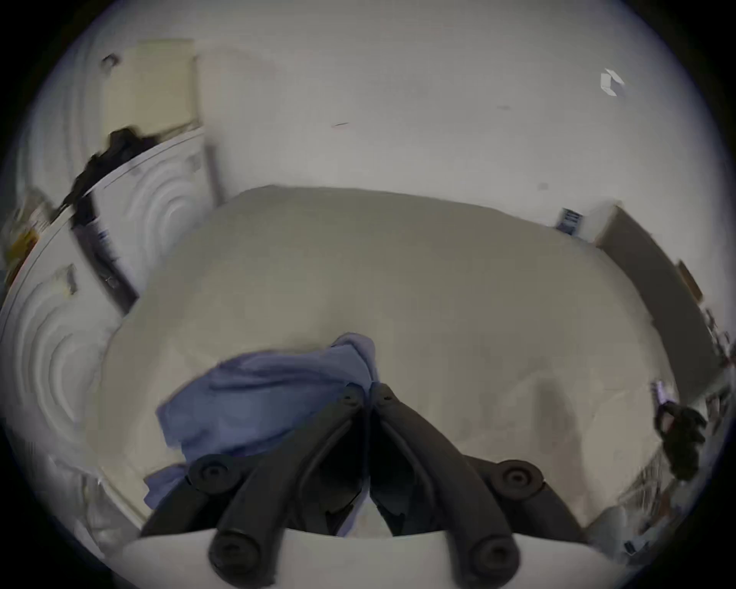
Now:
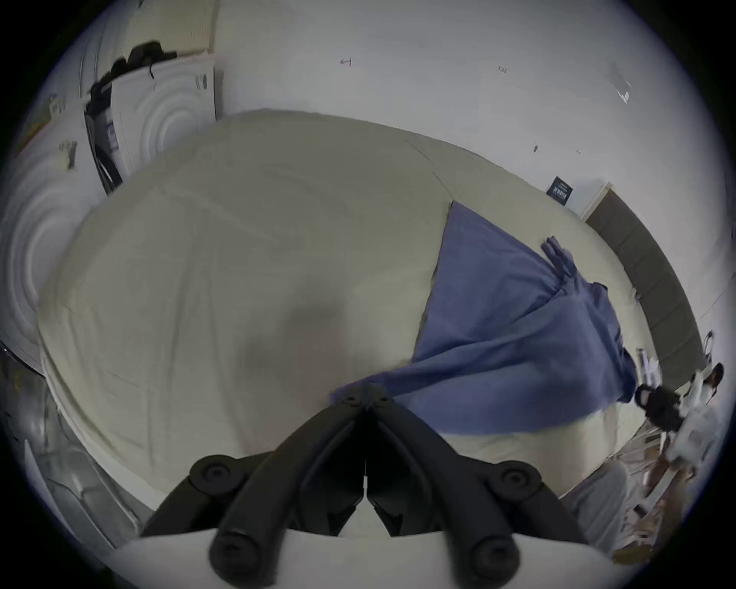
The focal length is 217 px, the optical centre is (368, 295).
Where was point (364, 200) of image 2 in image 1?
[378, 365]
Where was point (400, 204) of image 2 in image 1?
[412, 359]
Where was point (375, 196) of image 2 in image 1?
[388, 355]
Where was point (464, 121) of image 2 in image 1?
[463, 174]
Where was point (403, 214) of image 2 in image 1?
[415, 375]
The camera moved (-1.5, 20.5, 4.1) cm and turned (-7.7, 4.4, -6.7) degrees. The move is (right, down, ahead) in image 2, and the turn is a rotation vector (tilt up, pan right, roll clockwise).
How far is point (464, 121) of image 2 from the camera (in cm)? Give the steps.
Match in image 1: (463, 174)
Lens distortion: too large to triangulate
Depth ≈ 70.6 cm
